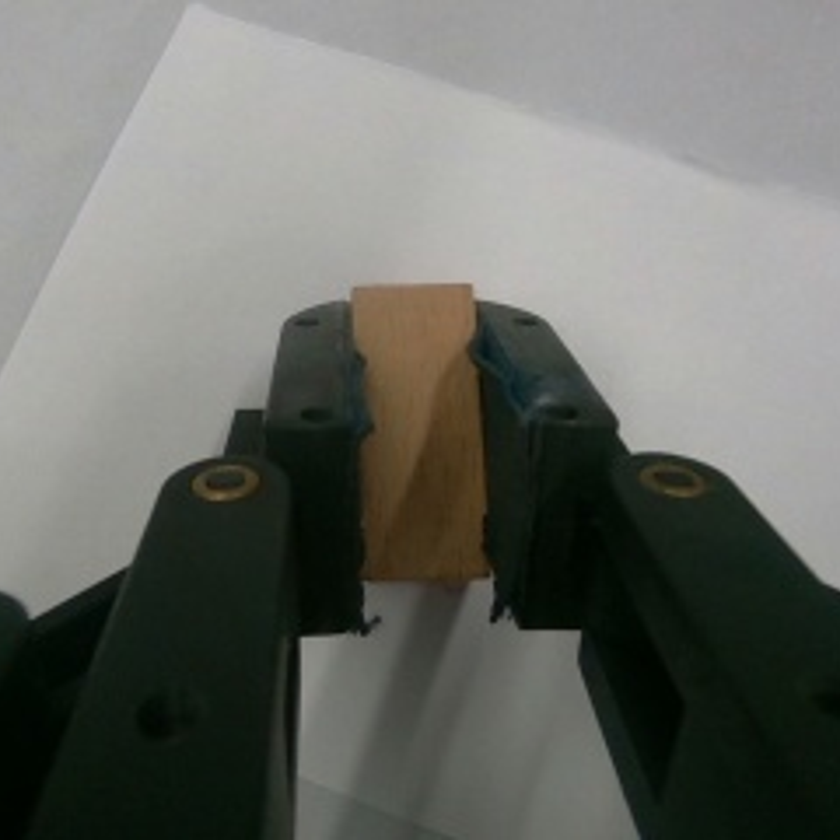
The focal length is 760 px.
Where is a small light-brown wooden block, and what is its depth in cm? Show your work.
Position in the image: (411, 320)
Opposite edges: (412, 289), (427, 579)
Span in the image = √((427 - 412)² + (579 - 289)²) = 290 px
Real span ≈ 3.7 cm
Depth = focal length · real span / span in the image = 760 · 3.7 / 290 = 9.7 cm
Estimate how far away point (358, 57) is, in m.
0.126
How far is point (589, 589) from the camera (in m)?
0.083
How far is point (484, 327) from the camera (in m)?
0.098
